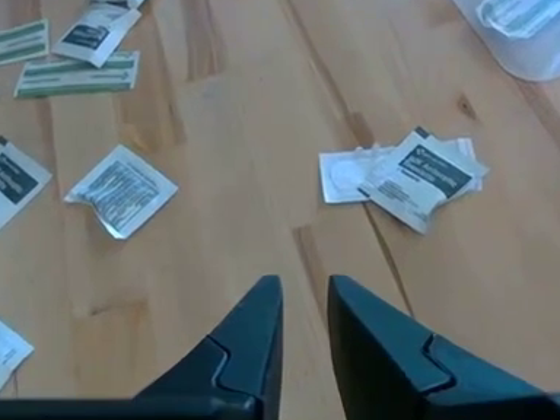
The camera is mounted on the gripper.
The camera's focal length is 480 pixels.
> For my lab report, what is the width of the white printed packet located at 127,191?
1.8 inches.
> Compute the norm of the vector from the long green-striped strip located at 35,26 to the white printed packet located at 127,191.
7.1 inches.
